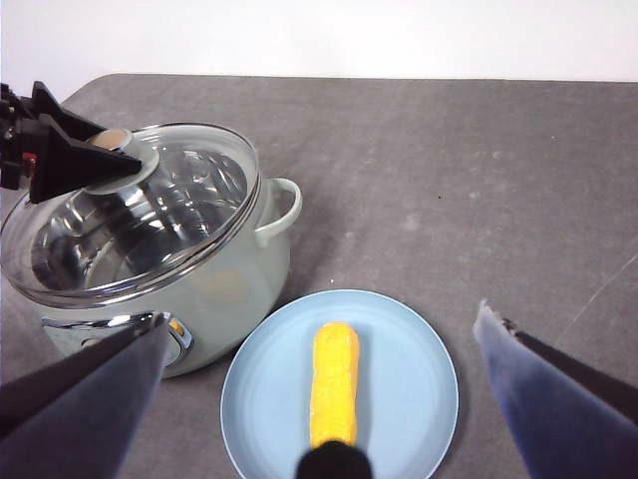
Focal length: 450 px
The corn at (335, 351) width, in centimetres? 3.6cm
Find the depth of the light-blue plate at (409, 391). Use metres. 0.388m
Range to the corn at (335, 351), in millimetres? 385mm
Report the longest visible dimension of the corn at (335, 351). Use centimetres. 9.8cm
